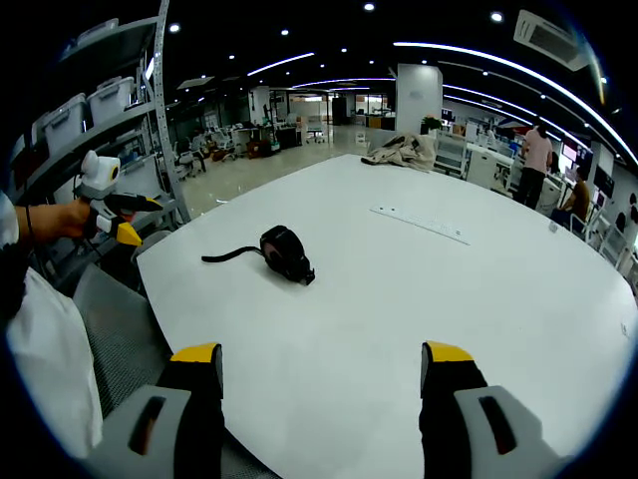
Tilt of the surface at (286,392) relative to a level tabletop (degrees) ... 0°
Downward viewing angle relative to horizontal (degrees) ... 35°
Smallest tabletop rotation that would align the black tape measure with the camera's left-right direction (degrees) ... 10°
